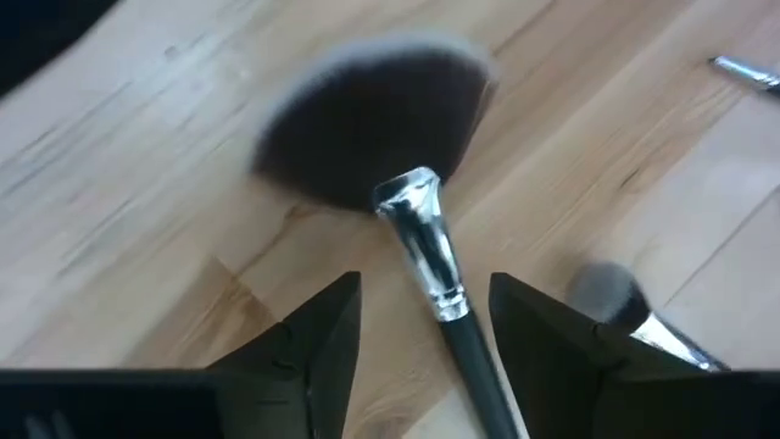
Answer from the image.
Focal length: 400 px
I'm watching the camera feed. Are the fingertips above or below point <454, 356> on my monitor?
above
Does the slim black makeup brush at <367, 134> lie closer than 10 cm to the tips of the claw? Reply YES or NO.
YES
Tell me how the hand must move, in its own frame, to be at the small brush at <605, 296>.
right by 6.9 cm, then down by 2.1 cm, then forward by 3.2 cm
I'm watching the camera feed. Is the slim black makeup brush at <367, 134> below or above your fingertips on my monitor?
above
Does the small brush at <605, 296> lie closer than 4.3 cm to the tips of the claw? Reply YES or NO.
NO
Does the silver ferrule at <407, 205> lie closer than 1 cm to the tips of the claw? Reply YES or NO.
NO
